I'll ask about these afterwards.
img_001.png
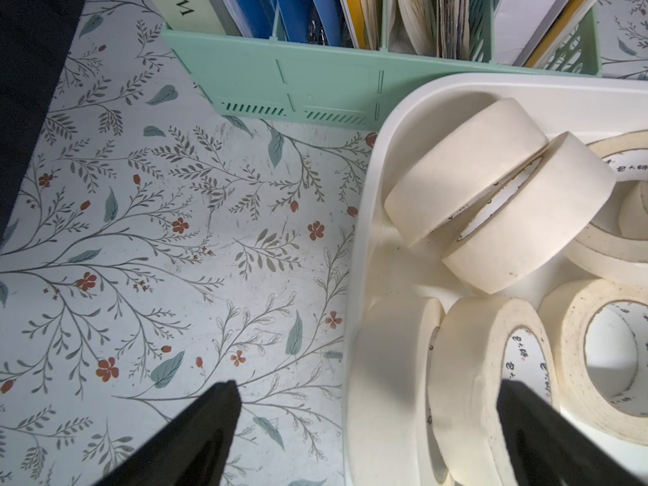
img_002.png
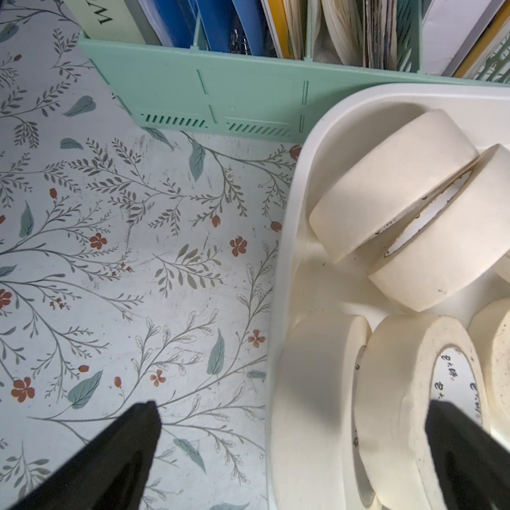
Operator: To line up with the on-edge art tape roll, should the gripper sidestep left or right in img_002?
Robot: right
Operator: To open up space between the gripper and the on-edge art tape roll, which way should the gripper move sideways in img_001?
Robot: left
